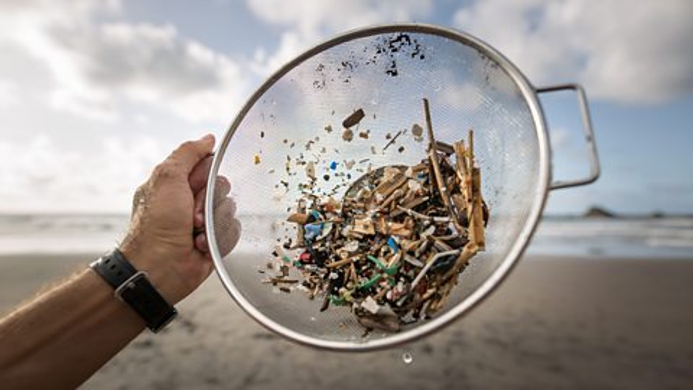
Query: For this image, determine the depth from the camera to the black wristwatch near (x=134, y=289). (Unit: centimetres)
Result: Roughly 42.9 centimetres.
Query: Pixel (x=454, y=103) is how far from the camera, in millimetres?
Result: Looks like 469 millimetres.
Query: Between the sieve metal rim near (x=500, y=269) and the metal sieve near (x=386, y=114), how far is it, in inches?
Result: roughly 7.2 inches
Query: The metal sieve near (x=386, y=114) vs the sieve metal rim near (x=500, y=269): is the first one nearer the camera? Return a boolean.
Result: false
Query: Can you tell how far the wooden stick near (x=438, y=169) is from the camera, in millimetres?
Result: That's 445 millimetres.
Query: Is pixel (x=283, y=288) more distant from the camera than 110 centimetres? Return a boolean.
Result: false
